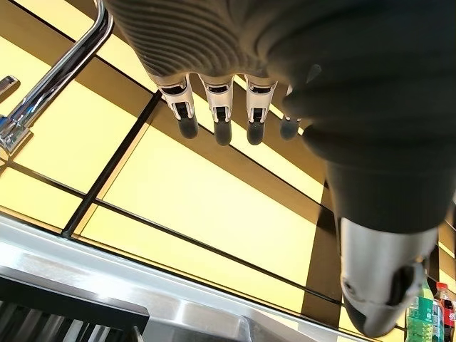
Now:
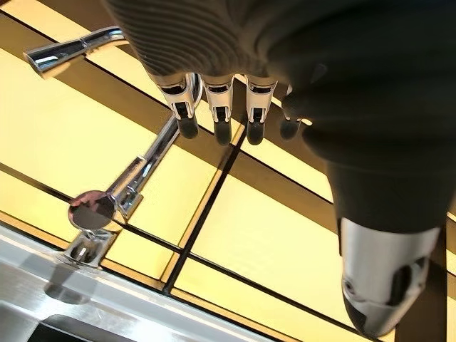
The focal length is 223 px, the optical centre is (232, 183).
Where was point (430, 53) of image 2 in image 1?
on the gripper
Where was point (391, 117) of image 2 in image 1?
on the gripper
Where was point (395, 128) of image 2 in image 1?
on the gripper
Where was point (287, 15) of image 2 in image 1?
on the gripper
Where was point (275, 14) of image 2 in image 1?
on the gripper
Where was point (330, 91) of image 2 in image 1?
on the gripper
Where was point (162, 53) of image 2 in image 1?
on the gripper
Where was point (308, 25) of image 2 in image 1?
on the gripper
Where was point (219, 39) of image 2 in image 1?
on the gripper
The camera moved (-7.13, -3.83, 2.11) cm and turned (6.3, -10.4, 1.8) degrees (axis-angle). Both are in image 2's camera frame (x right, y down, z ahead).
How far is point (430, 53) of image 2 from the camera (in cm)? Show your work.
Match in image 1: it moves with the camera, so can't triangulate
Estimated depth ≈ 4.1 cm
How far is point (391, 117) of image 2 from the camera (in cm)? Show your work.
Match in image 1: it moves with the camera, so can't triangulate
Estimated depth ≈ 4.8 cm
